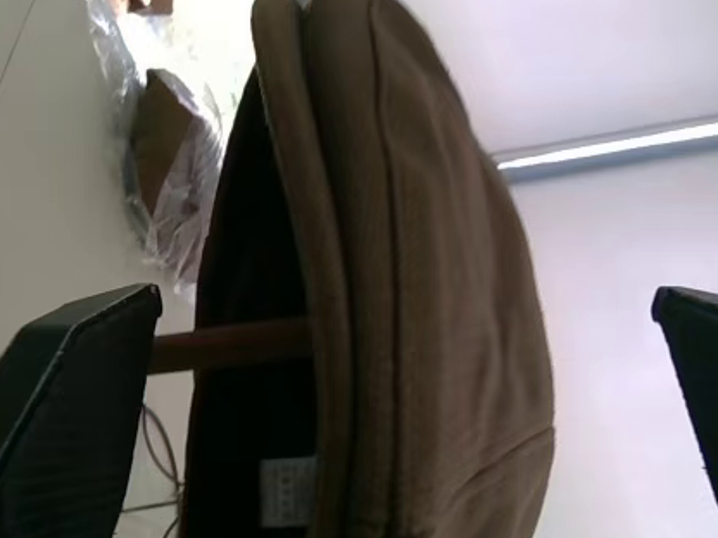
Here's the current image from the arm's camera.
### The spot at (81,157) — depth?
About 60.6 cm.

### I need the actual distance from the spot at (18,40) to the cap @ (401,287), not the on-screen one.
Just about 54.3 cm.

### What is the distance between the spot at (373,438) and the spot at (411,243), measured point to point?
I'd say 3.0 cm.

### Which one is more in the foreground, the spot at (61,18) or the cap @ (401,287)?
That would be the cap @ (401,287).

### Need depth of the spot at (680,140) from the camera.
About 106.7 cm from the camera.

